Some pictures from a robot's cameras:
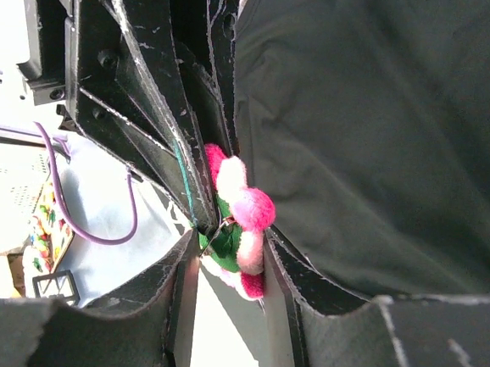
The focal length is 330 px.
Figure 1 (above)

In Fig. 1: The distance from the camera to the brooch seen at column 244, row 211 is 122mm.
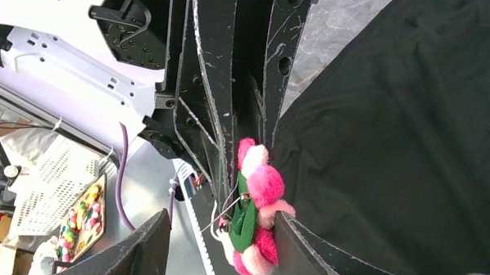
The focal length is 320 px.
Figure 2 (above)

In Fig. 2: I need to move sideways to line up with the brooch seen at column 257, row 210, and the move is 16mm to the right.
